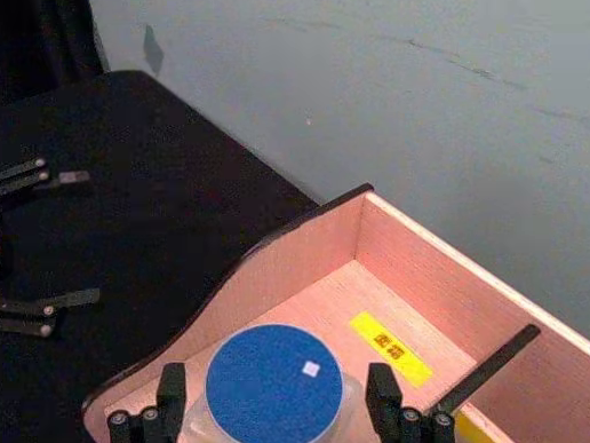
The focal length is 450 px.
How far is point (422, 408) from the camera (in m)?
0.22
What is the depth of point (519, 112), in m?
0.26
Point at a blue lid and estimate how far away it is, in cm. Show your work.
Position in the image: (274, 380)
Opposite edges: (206, 387), (342, 387)
Span in pixels = 342 - 206 = 136 px
Real span ≈ 5.1 cm
Distance from the camera = focal length * real span / span in pixels = 450 * 5.1 / 136 = 16.9 cm
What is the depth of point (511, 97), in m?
0.26
